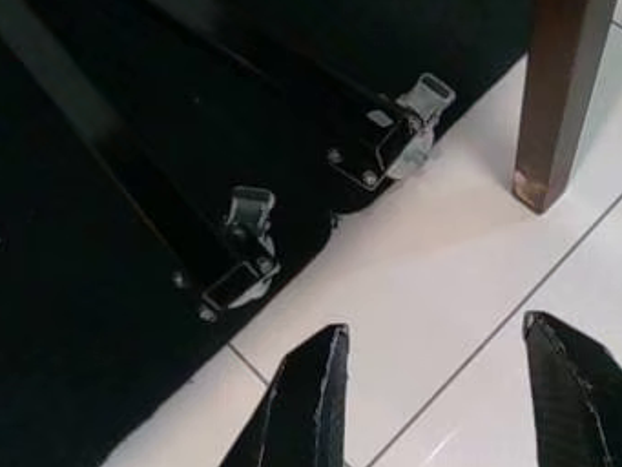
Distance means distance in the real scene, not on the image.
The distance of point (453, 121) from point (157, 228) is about 34.0 centimetres.
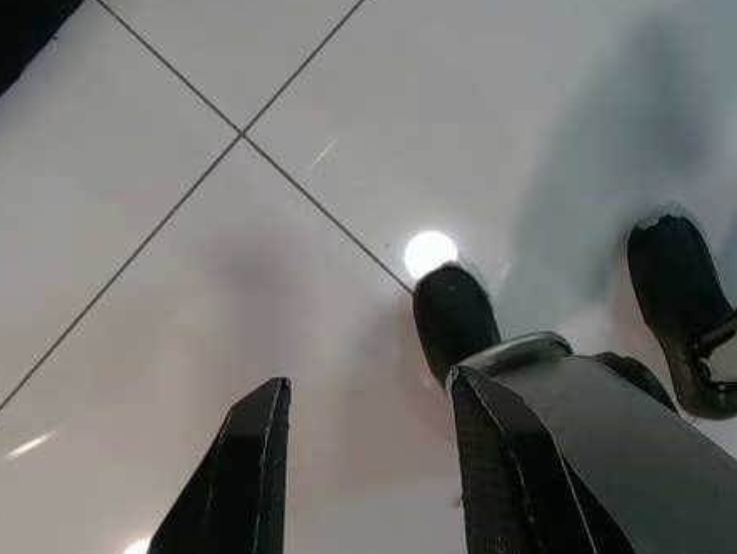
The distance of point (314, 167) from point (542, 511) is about 57.1 centimetres.
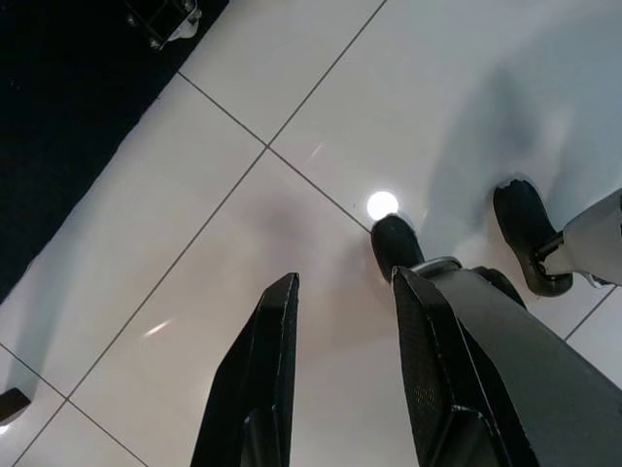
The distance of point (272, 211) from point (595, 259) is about 44.0 centimetres.
